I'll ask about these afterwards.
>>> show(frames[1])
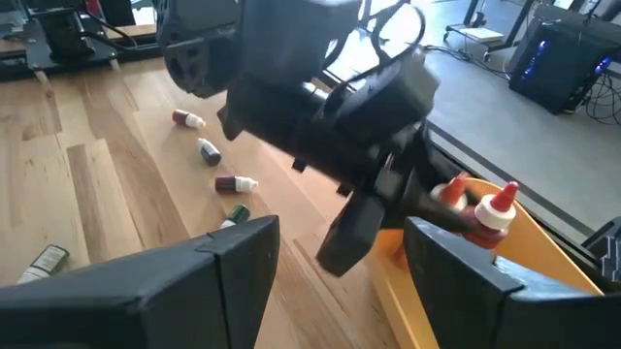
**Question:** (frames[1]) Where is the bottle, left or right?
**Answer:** right

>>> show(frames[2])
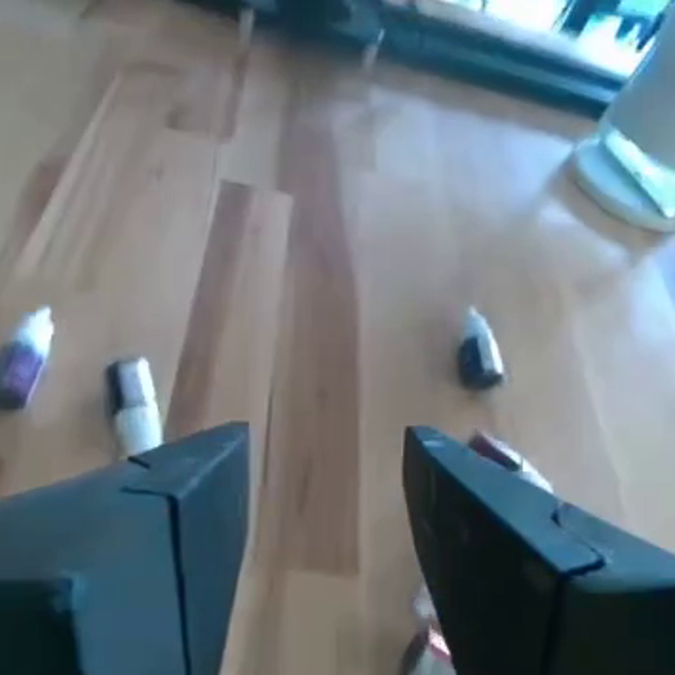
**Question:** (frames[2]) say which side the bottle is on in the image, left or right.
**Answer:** left

